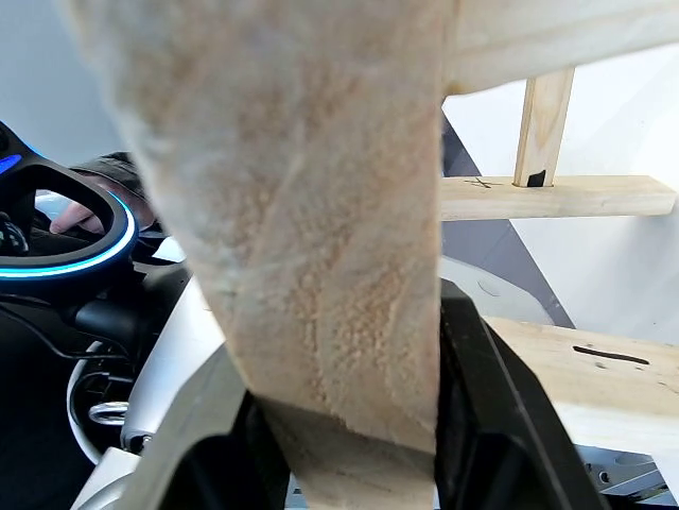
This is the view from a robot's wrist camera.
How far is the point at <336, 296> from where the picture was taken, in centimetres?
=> It's 5.3 cm away.
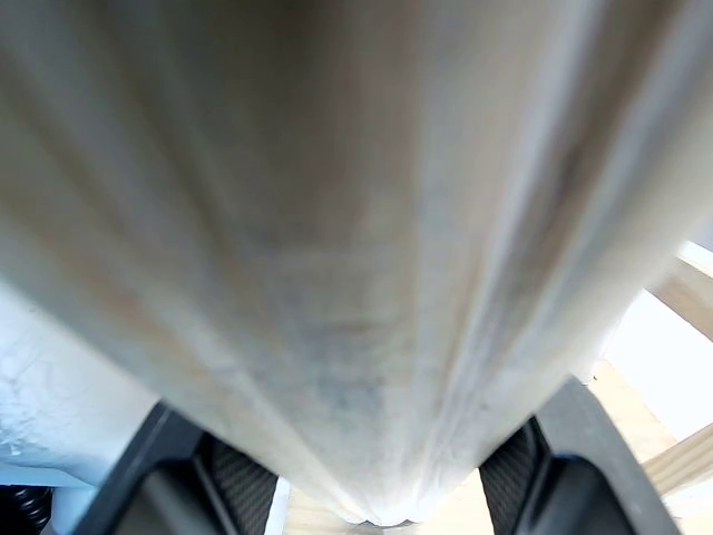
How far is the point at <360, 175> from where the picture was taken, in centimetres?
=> It's 4.0 cm away.
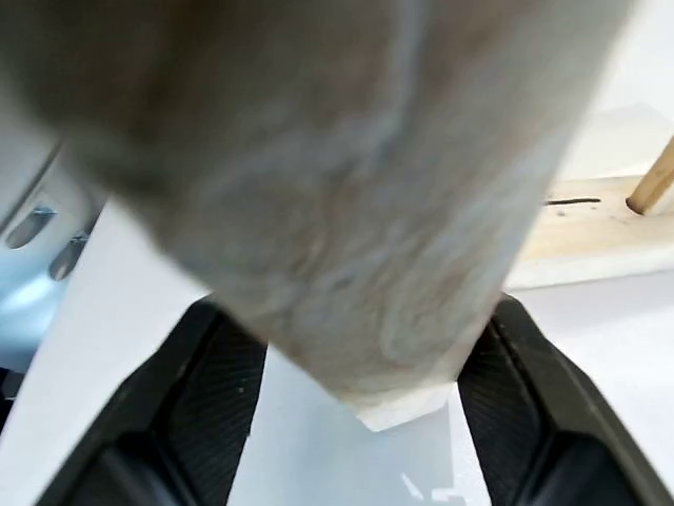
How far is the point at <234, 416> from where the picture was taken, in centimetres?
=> It's 7.0 cm away.
